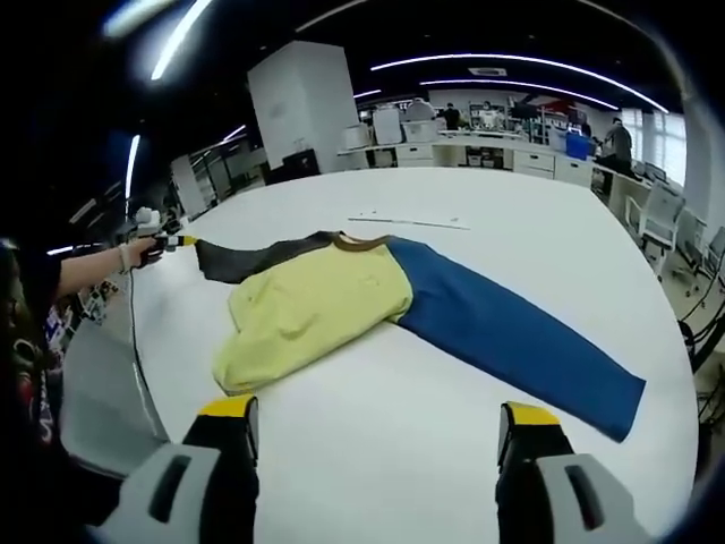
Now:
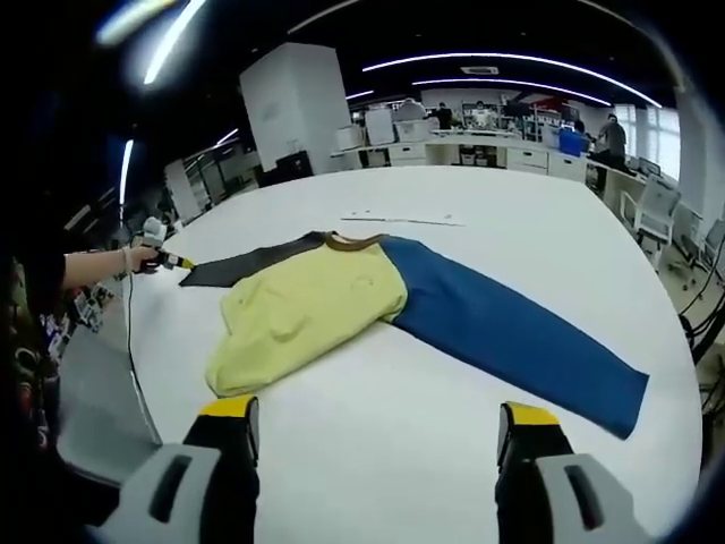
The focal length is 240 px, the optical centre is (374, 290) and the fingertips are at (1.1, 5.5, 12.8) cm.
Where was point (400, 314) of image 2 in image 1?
[405, 315]
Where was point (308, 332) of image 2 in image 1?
[316, 330]
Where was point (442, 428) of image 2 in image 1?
[444, 427]
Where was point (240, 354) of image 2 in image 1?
[248, 350]
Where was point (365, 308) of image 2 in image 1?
[371, 308]
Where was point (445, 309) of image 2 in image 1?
[449, 312]
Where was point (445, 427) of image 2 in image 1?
[447, 426]
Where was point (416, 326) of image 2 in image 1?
[421, 327]
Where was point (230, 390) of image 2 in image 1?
[238, 385]
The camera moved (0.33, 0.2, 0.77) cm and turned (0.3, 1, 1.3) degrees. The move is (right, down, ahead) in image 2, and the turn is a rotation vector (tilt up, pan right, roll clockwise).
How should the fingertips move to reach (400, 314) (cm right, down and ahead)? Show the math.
Match in image 1: (405, 315)
Lens distortion: small
With the camera's turn undone = (405, 315) rotated by (-0.3, -1, -1.3) degrees = (401, 316)
Disparity in y = 316 − 314 = 2 px, too small to triangulate
Depth ≈ 26.5 cm
Right of the camera = (x − centre x) × depth / focal length = (400 − 374) × 26.5 / 240 = 2.9 cm
Down from the camera = (y − centre y) × depth / focal length = (314 − 290) × 26.5 / 240 = 2.6 cm
From the fingertips = (right, down, depth) − fingertips = (2.9, 2.6, 26.5) − (1.1, 5.5, 12.8) = (1.8, -2.9, 13.7) cm
Would the fingertips close on that exact spot? no
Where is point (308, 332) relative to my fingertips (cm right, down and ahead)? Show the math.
Match in image 1: (316, 330)
Lens distortion: small
With the camera's turn undone = (316, 330) rotated by (-0.3, -1, -1.3) degrees = (312, 333)
Disparity in x = 312 − 308 = 4 px, too small to triangulate
Depth ≈ 26.3 cm
Right of the camera ≈ -7.5 cm
Down from the camera ≈ 4.8 cm
From the fingertips = (right, down, depth) − fingertips = (-7.5, 4.8, 26.3) − (1.1, 5.5, 12.8) = (-8.6, -0.7, 13.5) cm
Would the fingertips close on that exact spot? no
